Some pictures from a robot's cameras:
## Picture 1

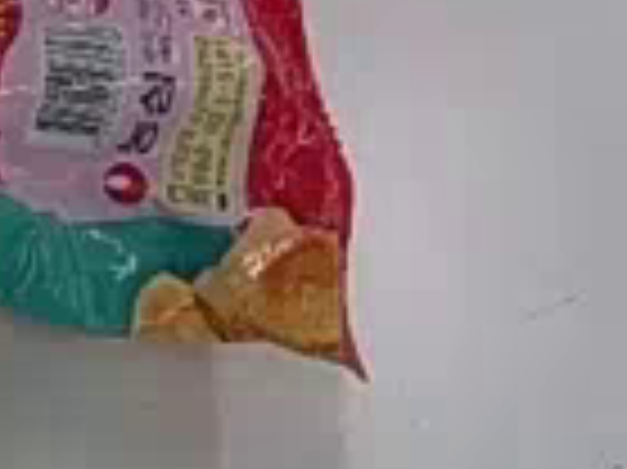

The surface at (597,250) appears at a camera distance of 35 centimeters.
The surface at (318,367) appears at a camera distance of 26 centimeters.
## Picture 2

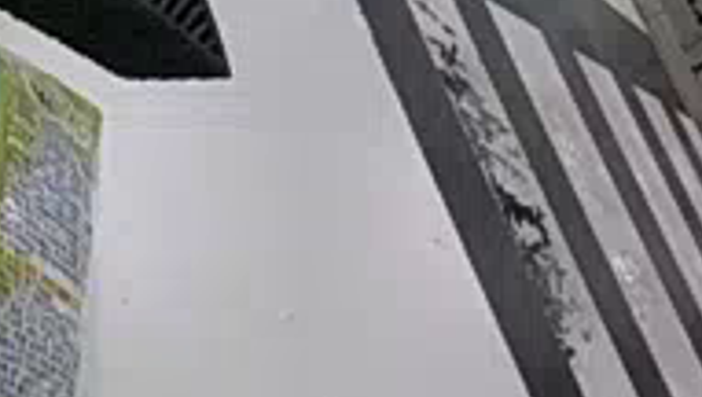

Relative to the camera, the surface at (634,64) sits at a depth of 526 centimeters.
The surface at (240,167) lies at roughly 49 centimeters from the camera.
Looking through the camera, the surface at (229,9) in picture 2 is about 57 centimeters away.
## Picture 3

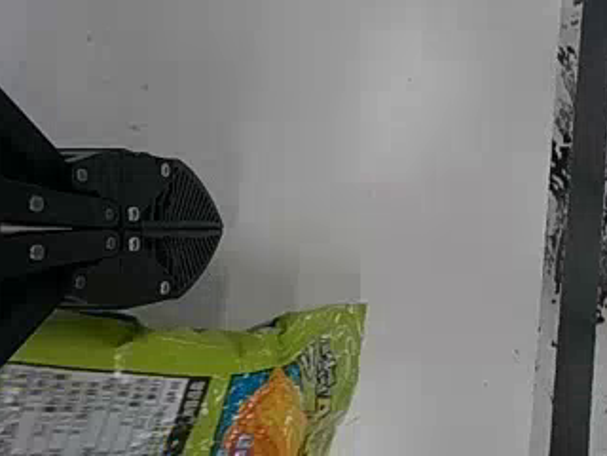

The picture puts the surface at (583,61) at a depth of 185 centimeters.
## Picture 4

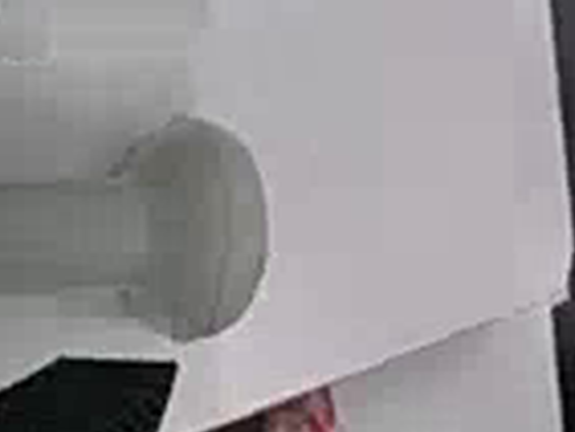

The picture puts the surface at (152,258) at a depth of 25 centimeters.
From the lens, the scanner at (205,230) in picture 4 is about 25 centimeters away.
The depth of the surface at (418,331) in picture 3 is 32 centimeters.
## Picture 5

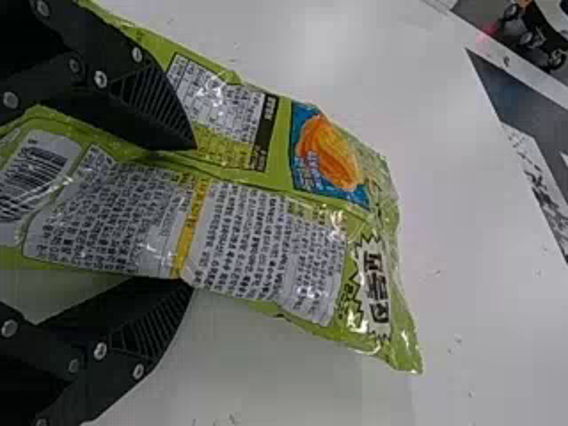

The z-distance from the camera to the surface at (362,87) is 39 centimeters.
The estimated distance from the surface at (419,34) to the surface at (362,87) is 23 centimeters.
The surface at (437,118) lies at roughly 43 centimeters from the camera.
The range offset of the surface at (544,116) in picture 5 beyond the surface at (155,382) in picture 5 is 288 centimeters.
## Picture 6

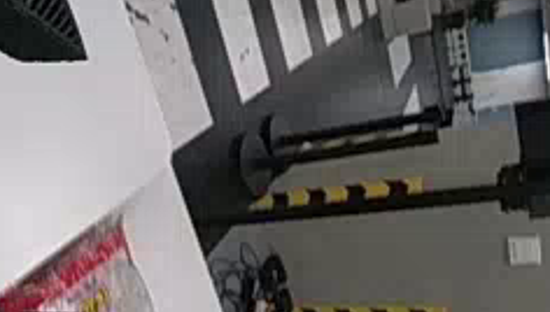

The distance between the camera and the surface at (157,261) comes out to 63 centimeters.
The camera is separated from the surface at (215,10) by 239 centimeters.
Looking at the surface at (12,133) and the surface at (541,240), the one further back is the surface at (541,240).
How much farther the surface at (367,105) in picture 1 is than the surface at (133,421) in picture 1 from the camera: 10 centimeters.
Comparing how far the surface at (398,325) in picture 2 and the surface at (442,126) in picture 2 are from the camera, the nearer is the surface at (398,325) in picture 2.
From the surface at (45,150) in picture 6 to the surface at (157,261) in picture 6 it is 24 centimeters.
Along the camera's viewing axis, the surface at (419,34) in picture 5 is 54 centimeters out.
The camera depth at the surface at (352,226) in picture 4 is 41 centimeters.
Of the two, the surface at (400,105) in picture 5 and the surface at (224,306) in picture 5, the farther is the surface at (400,105) in picture 5.
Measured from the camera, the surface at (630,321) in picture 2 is 291 centimeters away.
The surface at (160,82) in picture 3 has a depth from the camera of 24 centimeters.
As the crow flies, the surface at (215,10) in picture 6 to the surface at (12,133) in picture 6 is 208 centimeters.
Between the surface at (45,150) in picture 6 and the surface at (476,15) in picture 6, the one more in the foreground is the surface at (45,150) in picture 6.
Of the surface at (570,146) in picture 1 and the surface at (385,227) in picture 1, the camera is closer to the surface at (385,227) in picture 1.
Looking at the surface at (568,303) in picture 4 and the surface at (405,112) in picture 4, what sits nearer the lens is the surface at (405,112) in picture 4.
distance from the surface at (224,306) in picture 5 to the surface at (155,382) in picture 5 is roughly 5 centimeters
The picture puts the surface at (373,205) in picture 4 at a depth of 42 centimeters.
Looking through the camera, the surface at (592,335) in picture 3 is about 181 centimeters away.
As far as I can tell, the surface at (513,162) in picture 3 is 38 centimeters from the camera.
